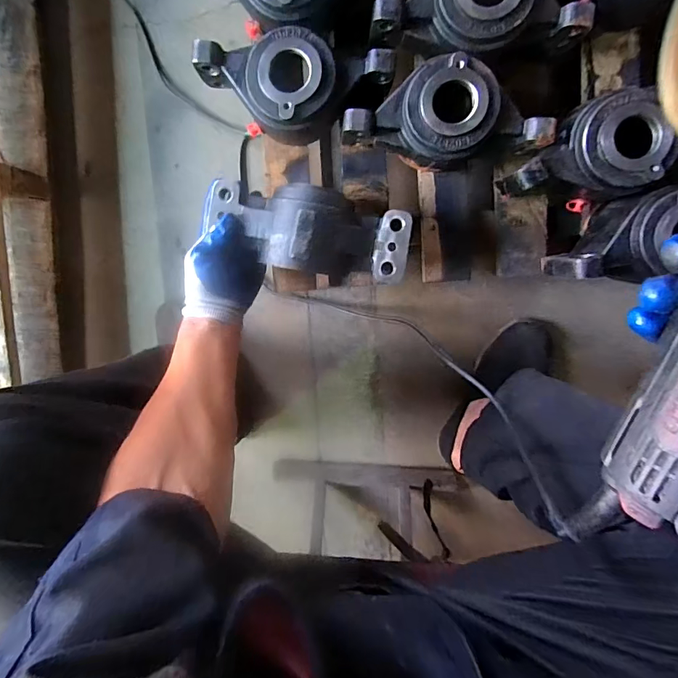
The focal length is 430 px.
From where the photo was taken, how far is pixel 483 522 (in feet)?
2.427

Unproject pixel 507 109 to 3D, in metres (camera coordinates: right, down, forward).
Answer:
(0.185, -0.255, 0.475)

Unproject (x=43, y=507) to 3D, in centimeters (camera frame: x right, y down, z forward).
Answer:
(-21.2, 11.9, 30.3)

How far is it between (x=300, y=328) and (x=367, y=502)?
0.317 m

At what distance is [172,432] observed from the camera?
0.357 meters

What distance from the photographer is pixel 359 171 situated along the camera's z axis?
55.7 cm

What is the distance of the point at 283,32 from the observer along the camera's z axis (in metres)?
0.444

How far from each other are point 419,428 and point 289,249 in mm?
412

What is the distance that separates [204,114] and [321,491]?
640mm

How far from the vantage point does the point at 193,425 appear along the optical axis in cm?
36.9

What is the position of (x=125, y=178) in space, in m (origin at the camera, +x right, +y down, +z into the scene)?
(-0.349, -0.261, 0.654)

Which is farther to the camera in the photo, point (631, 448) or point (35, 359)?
point (35, 359)

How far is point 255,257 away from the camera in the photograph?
1.637 feet

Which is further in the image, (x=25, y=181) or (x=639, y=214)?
(x=25, y=181)

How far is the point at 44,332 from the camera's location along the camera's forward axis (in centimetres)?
69.2

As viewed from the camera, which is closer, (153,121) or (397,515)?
(153,121)

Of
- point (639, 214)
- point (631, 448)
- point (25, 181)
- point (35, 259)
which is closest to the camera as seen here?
point (631, 448)

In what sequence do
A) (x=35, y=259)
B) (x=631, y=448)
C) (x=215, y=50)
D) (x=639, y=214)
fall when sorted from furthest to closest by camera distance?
(x=35, y=259) → (x=639, y=214) → (x=215, y=50) → (x=631, y=448)

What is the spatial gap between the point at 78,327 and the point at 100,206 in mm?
209

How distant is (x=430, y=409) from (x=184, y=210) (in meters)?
0.517

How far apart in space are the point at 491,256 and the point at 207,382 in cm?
42.1

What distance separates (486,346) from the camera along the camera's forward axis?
70.5 cm

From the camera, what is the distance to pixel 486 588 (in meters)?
0.426
